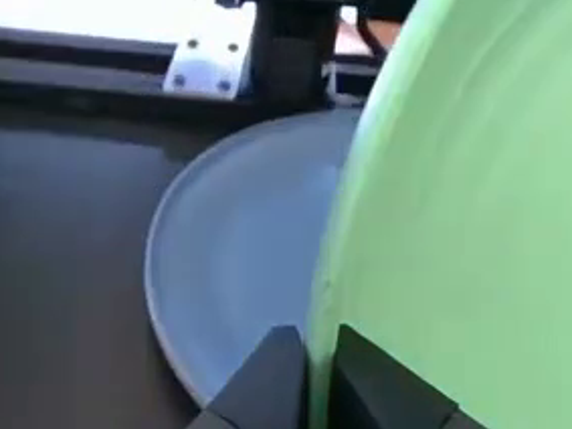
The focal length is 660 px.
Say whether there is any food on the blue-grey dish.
No, there is no food visible on the blue-grey dish.
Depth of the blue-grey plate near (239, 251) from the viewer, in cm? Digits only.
34.5
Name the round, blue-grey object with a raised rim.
A plate
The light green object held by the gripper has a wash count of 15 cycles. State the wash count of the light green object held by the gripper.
The light green object has a wash count of 15 cycles.
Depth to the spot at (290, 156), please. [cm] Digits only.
39.9
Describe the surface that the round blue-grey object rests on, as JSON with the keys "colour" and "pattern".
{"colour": "dark grey", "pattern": "plain"}
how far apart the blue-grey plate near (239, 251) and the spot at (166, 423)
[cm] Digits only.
10.3
